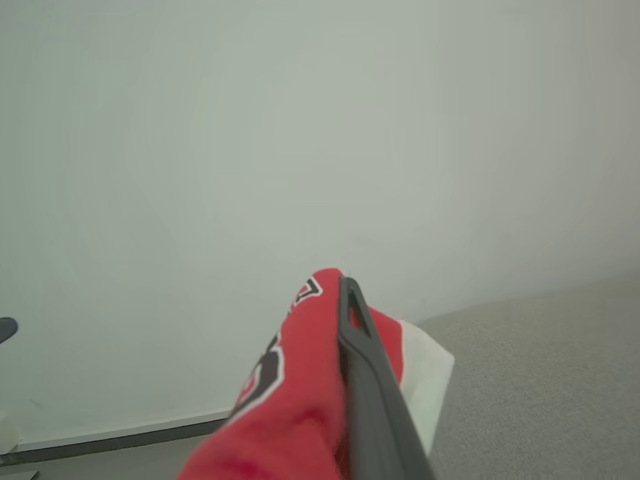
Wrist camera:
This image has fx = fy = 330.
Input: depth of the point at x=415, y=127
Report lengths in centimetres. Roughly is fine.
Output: About 67 cm
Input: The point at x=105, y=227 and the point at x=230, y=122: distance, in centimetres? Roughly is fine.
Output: About 36 cm
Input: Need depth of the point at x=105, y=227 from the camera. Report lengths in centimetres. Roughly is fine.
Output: About 73 cm
